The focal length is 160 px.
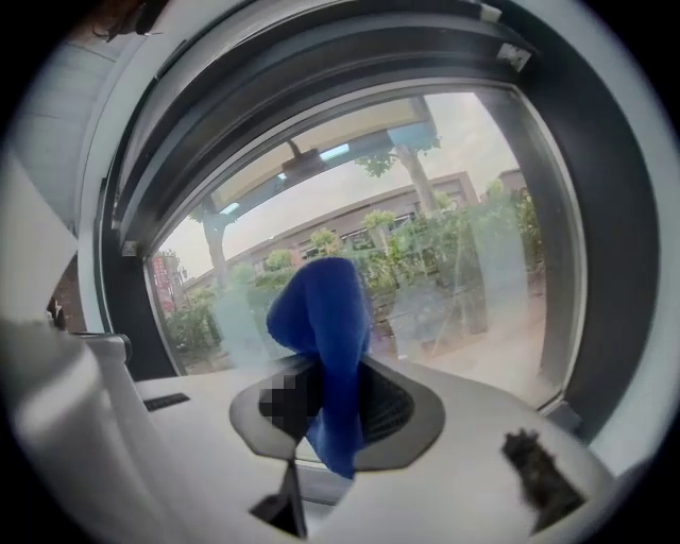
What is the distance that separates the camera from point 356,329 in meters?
0.09

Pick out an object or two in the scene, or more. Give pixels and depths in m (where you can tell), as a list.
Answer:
- cloth (324, 341): 0.091 m
- glass (446, 256)

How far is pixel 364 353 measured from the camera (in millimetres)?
92

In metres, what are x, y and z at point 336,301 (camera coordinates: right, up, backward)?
(-0.004, -0.017, -0.096)

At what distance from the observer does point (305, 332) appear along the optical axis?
10.2 cm

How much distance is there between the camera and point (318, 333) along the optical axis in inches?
3.72

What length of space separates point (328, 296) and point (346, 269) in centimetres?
2.2

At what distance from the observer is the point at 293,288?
0.344ft

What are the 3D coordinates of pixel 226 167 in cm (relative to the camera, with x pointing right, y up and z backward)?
(-16.5, 15.1, -17.4)

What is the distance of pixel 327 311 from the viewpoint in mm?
95

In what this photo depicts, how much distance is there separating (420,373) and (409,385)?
1.3 centimetres

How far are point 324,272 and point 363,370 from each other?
0.06 meters

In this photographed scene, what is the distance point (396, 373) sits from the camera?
0.07 metres

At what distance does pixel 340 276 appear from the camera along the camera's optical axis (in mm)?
101

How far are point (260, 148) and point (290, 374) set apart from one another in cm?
25.5
